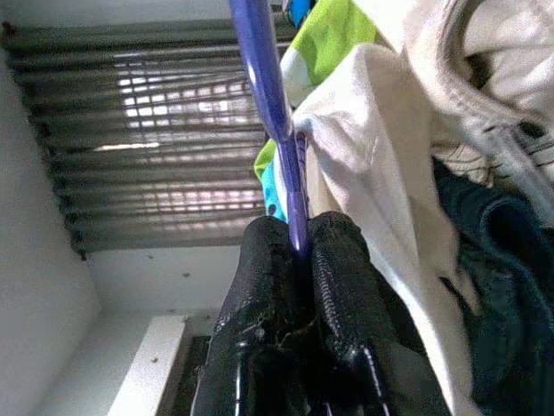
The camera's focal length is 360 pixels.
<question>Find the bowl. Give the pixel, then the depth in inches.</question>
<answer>can't see any bowl</answer>
<question>Estimate depth: the point at (463, 28). (Unit: inches)</question>
<answer>5.1 inches</answer>
<question>Distance of the point at (304, 252) from the lens in inches?</question>
<answer>3.2 inches</answer>
<question>the depth at the purple bar @ (278, 120) in inches?</question>
<answer>2.8 inches</answer>
